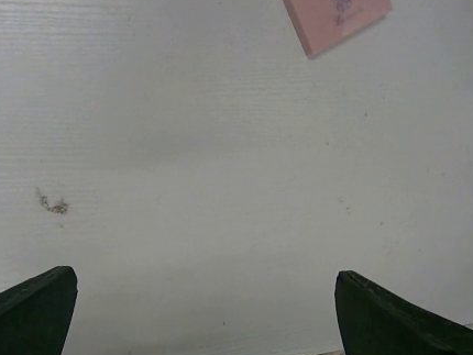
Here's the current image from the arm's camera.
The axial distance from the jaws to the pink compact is twenty-three centimetres.
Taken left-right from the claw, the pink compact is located eight centimetres right.
